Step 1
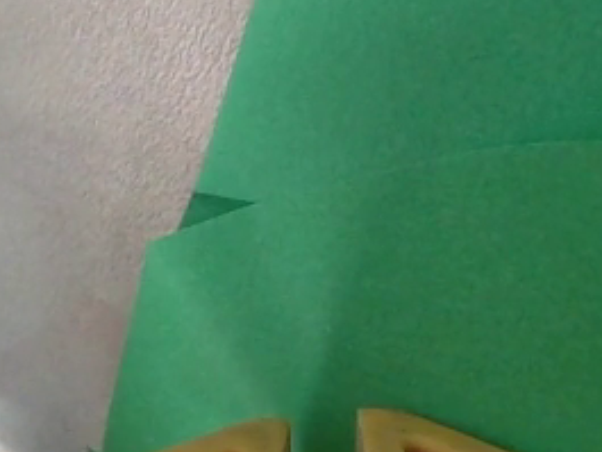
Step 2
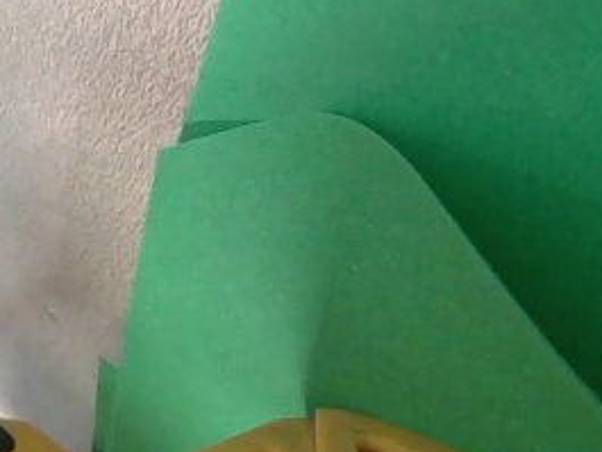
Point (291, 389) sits 95 mm from the camera.
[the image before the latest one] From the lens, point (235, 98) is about 88 mm away.
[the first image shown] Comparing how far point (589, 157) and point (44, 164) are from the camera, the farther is point (44, 164).
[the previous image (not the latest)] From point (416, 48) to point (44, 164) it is 75 mm.
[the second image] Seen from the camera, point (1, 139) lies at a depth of 119 mm.
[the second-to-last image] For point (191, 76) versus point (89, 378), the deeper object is point (89, 378).
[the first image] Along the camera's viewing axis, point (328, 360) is 88 mm out.
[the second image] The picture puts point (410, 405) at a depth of 83 mm.
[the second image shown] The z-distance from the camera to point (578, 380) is 68 mm.
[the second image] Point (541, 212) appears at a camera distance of 64 mm.
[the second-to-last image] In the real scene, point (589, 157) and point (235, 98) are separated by 38 mm, point to point.
